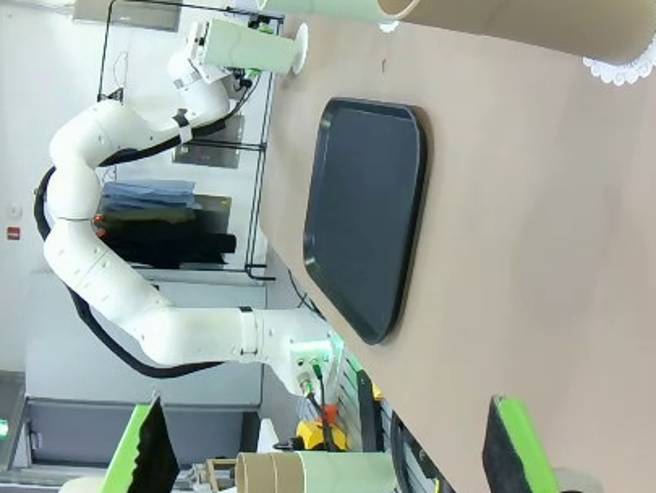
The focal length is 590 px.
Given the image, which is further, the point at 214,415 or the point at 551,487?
the point at 214,415

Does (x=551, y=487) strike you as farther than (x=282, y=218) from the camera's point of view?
No

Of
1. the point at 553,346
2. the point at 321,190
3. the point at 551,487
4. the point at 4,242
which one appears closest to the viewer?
the point at 551,487

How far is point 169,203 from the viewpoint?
443.7 centimetres

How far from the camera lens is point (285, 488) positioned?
825 millimetres

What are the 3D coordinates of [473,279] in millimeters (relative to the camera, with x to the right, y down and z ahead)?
(123, 28, 487)

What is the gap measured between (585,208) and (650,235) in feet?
0.195

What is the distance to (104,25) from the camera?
13.722 feet

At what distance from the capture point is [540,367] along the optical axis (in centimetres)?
39.5

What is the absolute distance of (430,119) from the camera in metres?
0.572

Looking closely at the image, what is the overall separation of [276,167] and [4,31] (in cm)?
397.5

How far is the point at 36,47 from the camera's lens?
404.5cm

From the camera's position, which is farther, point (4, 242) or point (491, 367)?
point (4, 242)

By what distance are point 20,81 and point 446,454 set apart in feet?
15.067

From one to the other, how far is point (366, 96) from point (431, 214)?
0.793 ft

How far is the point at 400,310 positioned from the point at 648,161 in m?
0.340

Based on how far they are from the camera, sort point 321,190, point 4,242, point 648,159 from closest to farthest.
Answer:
point 648,159 → point 321,190 → point 4,242

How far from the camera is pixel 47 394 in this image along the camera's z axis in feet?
15.141

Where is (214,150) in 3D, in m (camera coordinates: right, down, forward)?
(-0.880, -0.751, 4.492)

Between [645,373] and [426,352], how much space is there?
0.264m

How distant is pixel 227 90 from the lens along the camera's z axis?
47.33 inches

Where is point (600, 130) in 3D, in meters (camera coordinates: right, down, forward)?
(0.177, -0.075, 0.350)

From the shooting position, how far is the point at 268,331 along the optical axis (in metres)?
1.149
